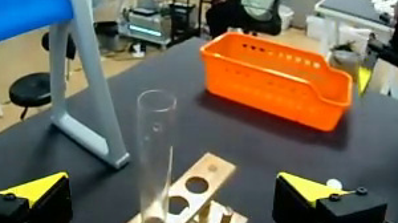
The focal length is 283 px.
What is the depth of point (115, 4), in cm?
454.2
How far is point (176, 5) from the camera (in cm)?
283.7
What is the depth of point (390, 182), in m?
0.314
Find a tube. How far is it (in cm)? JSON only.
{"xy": [157, 148], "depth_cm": 14.7}
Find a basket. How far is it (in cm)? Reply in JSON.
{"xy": [270, 82], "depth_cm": 46.0}
